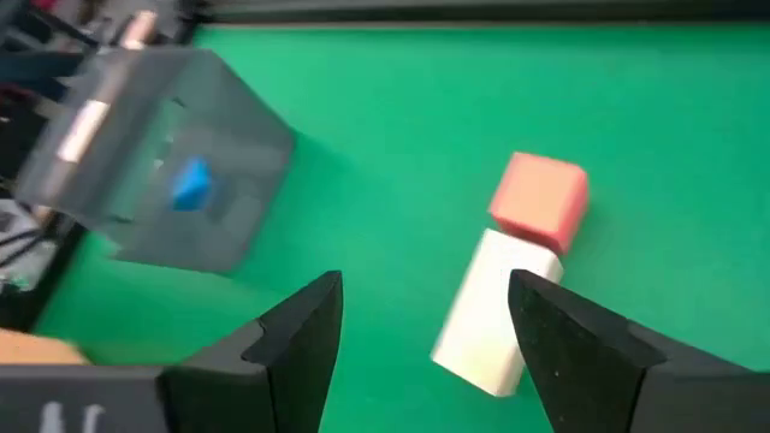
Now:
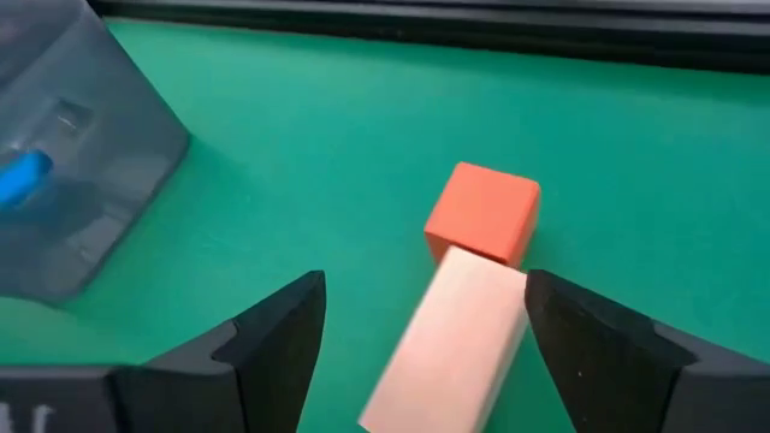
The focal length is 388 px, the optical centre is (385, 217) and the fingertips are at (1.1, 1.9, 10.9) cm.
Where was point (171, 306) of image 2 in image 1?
[302, 272]
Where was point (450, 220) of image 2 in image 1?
[508, 205]
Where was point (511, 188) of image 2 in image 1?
[559, 176]
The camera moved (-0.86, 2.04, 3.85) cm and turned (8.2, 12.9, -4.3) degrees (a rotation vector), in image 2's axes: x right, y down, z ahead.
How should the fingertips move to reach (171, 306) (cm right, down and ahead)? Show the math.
Match in image 1: (302, 272)
Lens distortion: small
Without the rotation = (302, 272) rotated by (-8.2, -12.9, 4.3) degrees = (193, 327)
Disparity in x = 193 − 171 = 22 px
Pixels from centre = 193 − 385 = -192 px
Depth = (focal length × move right − pixels from centre × move ahead) / disparity = (388 × (-0.86) − (-192) × 3.85) / 22 = (-333.68 − (-739.2)) / 22 = 405.52 / 22 = 18.4 cm
Right of the camera ≈ -10.3 cm
Down from the camera ≈ 4.2 cm
From the fingertips = (right, down, depth) − fingertips = (-10.3, 4.2, 18.4) − (1.1, 1.9, 10.9) = (-11.4, 2.3, 7.5) cm
Would the fingertips close on that exact spot? no
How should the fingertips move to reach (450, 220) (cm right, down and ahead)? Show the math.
Match in image 1: (508, 205)
Lens distortion: small
Without the rotation = (508, 205) rotated by (-8.2, -12.9, 4.3) degrees = (416, 266)
Disparity in y = 266 − 220 = 46 px
Pixels from centre = 266 − 217 = 49 px
Depth = (focal length × move down − pixels from centre × move ahead) / disparity = (388 × 2.04 − 49 × 3.85) / 46 = (791.52 − 188.65) / 46 = 602.87 / 46 = 13.1 cm
Right of the camera = (x − centre x) × depth / focal length = (450 − 385) × 13.1 / 388 = 2.2 cm
Down from the camera = (y − centre y) × depth / focal length = (220 − 217) × 13.1 / 388 = 0.1 cm
From the fingertips = (right, down, depth) − fingertips = (2.2, 0.1, 13.1) − (1.1, 1.9, 10.9) = (1.1, -1.8, 2.2) cm
Would the fingertips close on that exact spot? no
